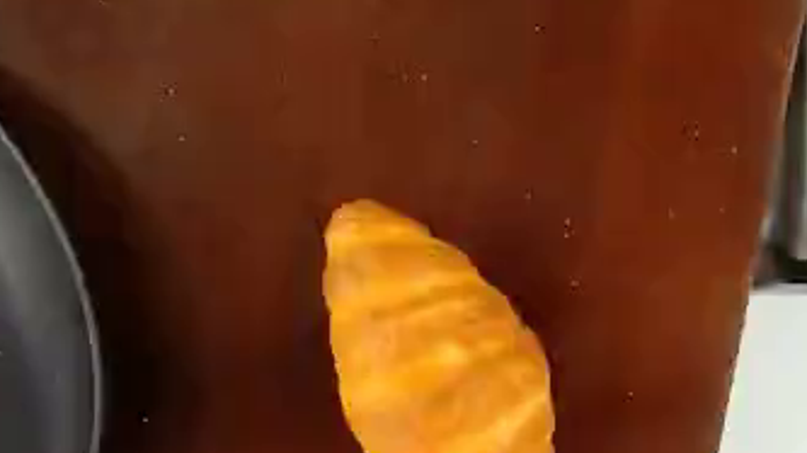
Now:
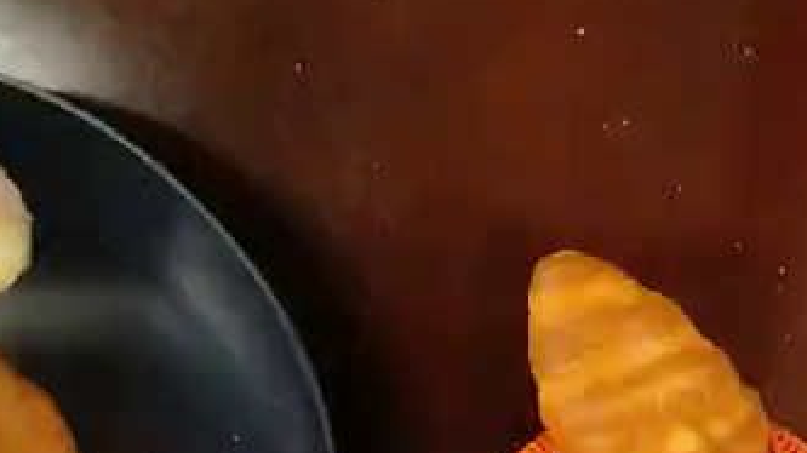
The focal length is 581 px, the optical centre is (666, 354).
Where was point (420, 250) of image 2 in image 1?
[215, 178]
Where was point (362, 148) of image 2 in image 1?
[161, 77]
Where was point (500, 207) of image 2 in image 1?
[299, 143]
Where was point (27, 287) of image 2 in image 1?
out of view
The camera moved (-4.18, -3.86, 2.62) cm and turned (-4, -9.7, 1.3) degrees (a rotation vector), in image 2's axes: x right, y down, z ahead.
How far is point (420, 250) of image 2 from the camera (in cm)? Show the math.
In image 1: (215, 178)
Lens distortion: small
Without the rotation = (215, 178) rotated by (4, 9.7, -1.3) degrees = (344, 163)
Disparity in y = 163 - 250 = -87 px
Pixels from centre = 163 - 354 = -191 px
Depth = (focal length * move down - pixels from centre * move ahead) / disparity = (581 * (-3.86) - (-191) * 2.62) / (-87) = (-2242.66 - (-500.42)) / (-87) = -1742.24 / (-87) = 20.0 cm
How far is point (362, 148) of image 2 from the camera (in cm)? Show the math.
In image 1: (161, 77)
Lens distortion: too large to triangulate
Estimated depth: about 19.0 cm
